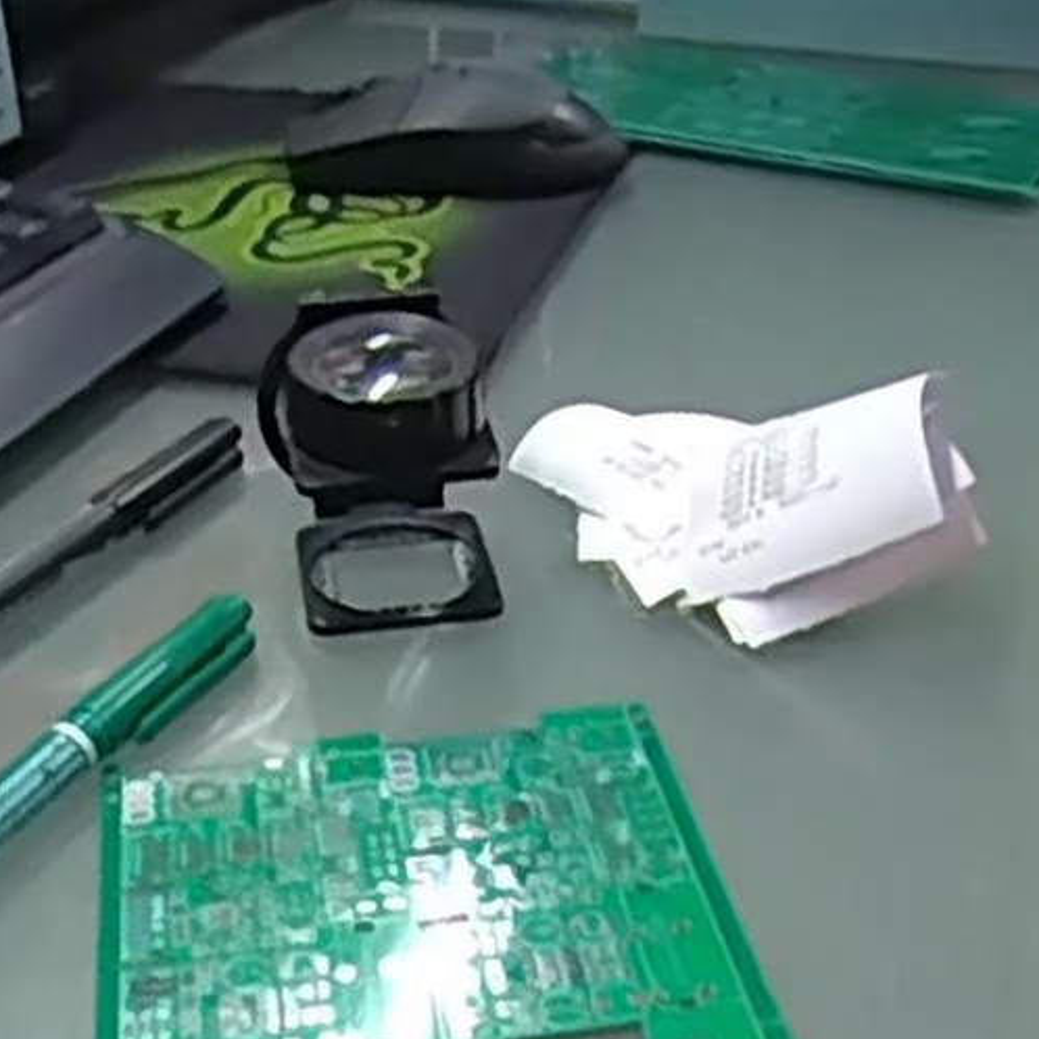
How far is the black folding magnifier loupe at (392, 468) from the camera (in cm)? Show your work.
Endpoints: (379, 303), (379, 634)
Physical span ≈ 6.9 cm
Span in the image = 634 - 303 = 331 px
Focal length ≈ 1620 px
Distance = focal length × physical span / span in the image = 1620 × 6.9 / 331 = 33.8 cm
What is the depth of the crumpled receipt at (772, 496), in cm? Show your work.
Endpoints: (512, 476), (949, 440)
Physical span ≈ 9.7 cm
Span in the image = √((949 - 512)² + (476 - 440)²) = 438 px
Distance = focal length × physical span / span in the image = 1620 × 9.7 / 438 = 35.9 cm
